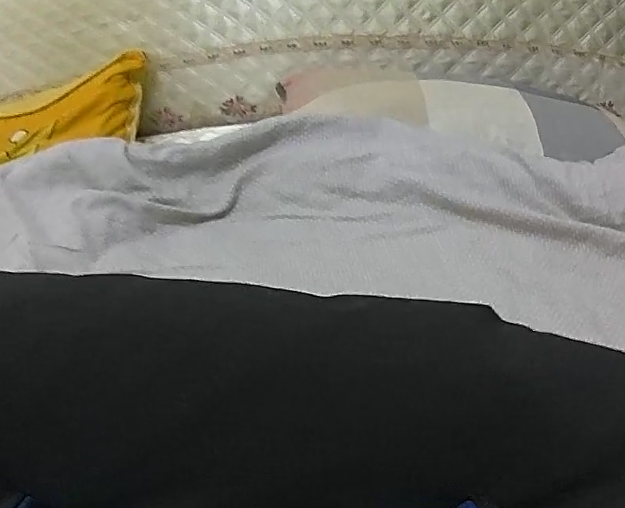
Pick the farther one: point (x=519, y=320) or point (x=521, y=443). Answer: point (x=519, y=320)
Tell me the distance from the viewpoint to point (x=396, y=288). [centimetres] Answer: about 40.6 cm
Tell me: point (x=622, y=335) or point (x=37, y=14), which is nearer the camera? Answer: point (x=622, y=335)
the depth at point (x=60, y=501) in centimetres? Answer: about 9.6 cm
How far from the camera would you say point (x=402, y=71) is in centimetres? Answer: about 82.9 cm
